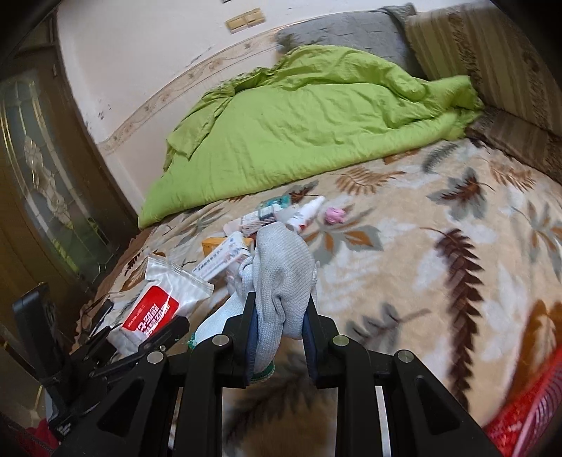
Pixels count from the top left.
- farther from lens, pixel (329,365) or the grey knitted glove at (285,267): the grey knitted glove at (285,267)
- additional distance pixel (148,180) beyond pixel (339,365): 99.7 cm
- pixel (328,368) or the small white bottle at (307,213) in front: pixel (328,368)
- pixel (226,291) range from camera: 31.6 cm
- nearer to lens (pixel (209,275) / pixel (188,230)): pixel (209,275)
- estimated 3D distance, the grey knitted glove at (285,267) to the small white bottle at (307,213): 27.3 cm
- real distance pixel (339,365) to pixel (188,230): 57.2 cm
